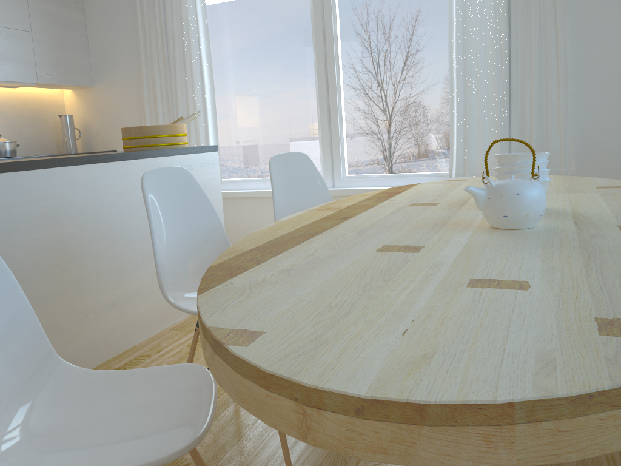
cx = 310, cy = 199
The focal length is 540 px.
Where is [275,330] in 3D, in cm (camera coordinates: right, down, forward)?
(-5, 17, 70)

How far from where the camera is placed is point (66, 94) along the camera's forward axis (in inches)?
203

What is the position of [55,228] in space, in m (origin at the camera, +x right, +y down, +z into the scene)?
(-1.06, 0.12, 2.24)

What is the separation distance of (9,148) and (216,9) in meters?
2.03

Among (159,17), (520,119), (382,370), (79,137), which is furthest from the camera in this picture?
(79,137)

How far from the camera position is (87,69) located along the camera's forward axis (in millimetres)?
4954

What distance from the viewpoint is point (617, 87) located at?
3.32 m

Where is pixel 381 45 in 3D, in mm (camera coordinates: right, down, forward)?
(526, -1136, 3963)

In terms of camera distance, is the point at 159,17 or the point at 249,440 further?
the point at 159,17

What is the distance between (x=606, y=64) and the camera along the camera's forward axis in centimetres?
332

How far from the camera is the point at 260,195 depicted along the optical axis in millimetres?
4391

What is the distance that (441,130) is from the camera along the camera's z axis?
3.87 meters

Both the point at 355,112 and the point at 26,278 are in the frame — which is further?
the point at 355,112

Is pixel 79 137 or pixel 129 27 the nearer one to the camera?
pixel 129 27

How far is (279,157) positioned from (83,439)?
1.65m

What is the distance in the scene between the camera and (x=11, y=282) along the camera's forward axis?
114 centimetres

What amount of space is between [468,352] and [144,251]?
2.37 meters

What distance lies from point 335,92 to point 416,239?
3.05 metres

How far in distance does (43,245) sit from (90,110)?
127 inches

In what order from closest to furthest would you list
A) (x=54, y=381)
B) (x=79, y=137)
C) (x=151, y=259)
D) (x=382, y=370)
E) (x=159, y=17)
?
(x=382, y=370) → (x=54, y=381) → (x=151, y=259) → (x=159, y=17) → (x=79, y=137)

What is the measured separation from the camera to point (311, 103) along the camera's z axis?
4.25 metres

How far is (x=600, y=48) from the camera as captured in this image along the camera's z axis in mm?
3325

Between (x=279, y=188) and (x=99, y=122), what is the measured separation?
10.7 feet
